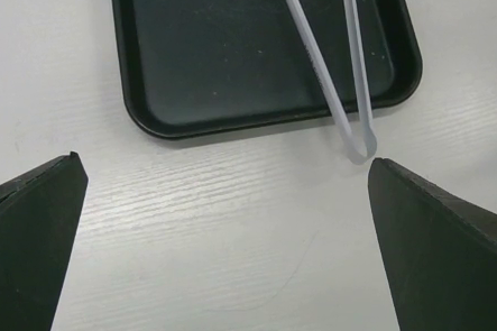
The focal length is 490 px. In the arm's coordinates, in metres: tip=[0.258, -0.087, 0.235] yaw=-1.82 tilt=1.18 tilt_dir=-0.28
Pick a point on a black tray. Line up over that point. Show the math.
Black tray: pixel (218, 75)
Where the gripper would land: (218, 219)
Gap right in the image ≈ -0.003 m
Gap up in the image ≈ 0.116 m
Image right, in the arm's axes = (cos(yaw), sin(yaw)) = (cos(-1.82), sin(-1.82)) = (-0.247, -0.969)
Image up, in the arm's axes = (-sin(yaw), cos(yaw)) = (0.969, -0.247)
Move = gap right × image right + gap up × image up = -0.003 × (-0.247, -0.969) + 0.116 × (0.969, -0.247) = (0.113, -0.026) m
Target = tip + move = (0.258, -0.087) + (0.113, -0.026) = (0.371, -0.113) m
Distance to move = √(0.113² + (-0.026)²) = 0.116 m
Lined up to begin with (within 0.02 m)? 0.116 ≥ 0.02, so no
